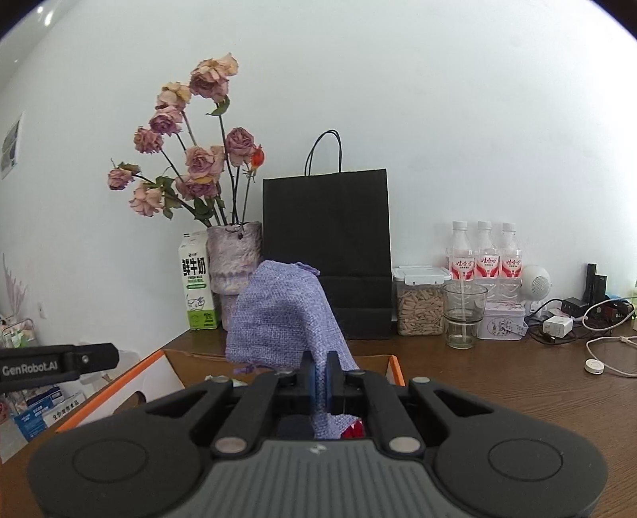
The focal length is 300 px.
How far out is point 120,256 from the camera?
0.830 meters

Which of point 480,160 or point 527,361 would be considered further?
point 480,160

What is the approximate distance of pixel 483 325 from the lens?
0.526 meters

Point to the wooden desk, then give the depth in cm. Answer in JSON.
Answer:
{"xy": [498, 383], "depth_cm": 37.8}

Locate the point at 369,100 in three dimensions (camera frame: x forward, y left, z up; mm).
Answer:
(588, -118, 438)

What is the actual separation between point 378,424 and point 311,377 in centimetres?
4.4

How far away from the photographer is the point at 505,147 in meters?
0.548

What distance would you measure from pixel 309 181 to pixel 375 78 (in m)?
0.324

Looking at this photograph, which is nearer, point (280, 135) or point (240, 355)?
point (240, 355)

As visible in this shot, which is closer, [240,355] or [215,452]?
[215,452]

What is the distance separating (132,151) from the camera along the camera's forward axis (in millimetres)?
734

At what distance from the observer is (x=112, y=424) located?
0.173 ft

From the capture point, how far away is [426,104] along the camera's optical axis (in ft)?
1.852

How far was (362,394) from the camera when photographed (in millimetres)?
92

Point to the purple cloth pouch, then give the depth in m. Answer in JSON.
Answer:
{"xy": [279, 315], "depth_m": 0.167}

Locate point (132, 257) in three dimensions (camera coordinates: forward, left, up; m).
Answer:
(0.817, 0.603, 0.098)

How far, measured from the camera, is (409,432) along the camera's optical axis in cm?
6.0

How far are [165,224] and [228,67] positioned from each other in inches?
20.74

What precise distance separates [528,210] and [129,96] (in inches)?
48.81
